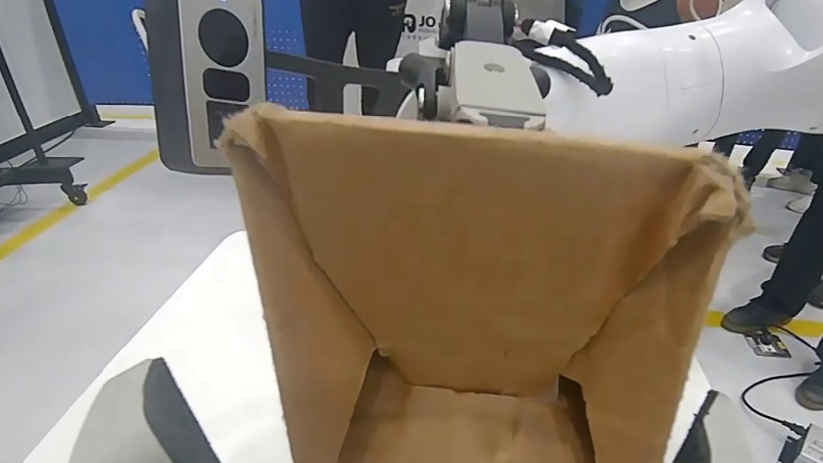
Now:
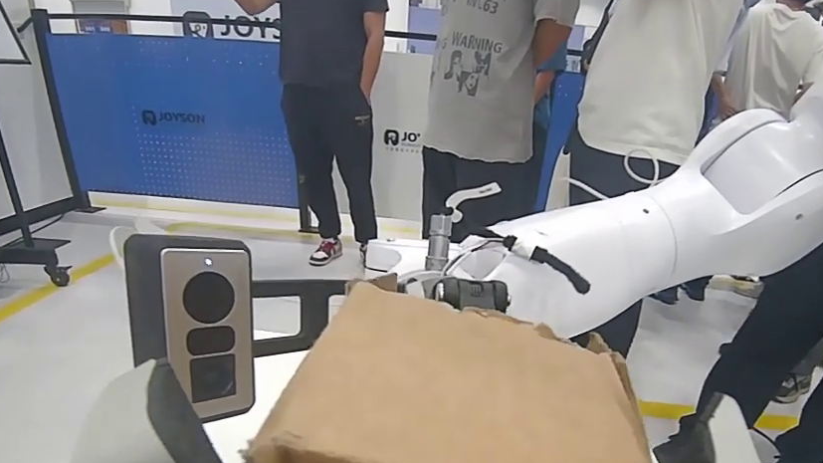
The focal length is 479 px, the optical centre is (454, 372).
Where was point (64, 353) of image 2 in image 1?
[89, 273]
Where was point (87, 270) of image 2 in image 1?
[103, 187]
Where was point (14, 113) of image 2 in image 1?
[11, 24]
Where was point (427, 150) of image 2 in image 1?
hidden
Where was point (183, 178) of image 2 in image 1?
hidden
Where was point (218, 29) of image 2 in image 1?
out of view
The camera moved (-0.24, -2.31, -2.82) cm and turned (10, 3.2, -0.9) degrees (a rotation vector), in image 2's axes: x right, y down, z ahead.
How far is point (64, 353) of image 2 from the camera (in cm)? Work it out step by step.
Same point in image 1: (89, 273)
Lens distortion: too large to triangulate
Depth ≈ 163.2 cm
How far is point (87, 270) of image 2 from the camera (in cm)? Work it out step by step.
Same point in image 1: (103, 187)
Lens distortion: too large to triangulate
Depth ≈ 223.7 cm
